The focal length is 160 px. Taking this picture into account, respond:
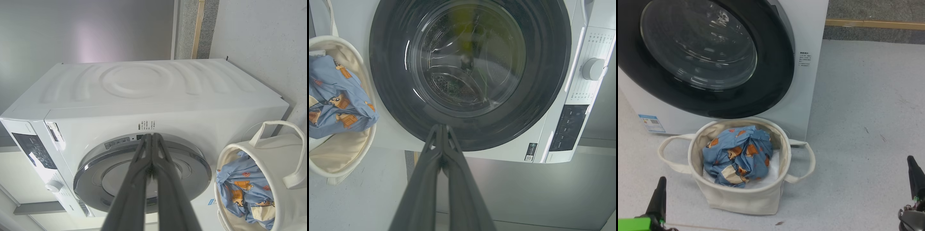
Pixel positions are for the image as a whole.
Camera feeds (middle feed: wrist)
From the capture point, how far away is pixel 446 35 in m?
0.409

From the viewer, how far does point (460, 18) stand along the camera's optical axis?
1.266 ft

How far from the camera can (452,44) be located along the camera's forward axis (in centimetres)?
42.3

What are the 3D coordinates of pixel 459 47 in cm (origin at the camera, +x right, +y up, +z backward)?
(-1.0, 18.4, -42.6)

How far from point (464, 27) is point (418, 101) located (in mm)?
230

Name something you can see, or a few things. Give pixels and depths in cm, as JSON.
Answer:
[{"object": "steel drum", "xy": [450, 86], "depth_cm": 45.9}]

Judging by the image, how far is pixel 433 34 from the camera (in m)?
0.399

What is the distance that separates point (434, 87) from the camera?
18.10 inches

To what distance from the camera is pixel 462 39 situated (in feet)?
1.370

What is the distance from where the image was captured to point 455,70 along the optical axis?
1.470 feet

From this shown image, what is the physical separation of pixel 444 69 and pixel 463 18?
0.138 m

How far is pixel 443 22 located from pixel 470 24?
6.8cm

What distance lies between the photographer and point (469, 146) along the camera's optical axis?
449 mm

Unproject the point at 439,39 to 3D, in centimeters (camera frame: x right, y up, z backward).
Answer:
(-6.2, 20.3, -41.2)

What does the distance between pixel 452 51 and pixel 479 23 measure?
9.8 cm
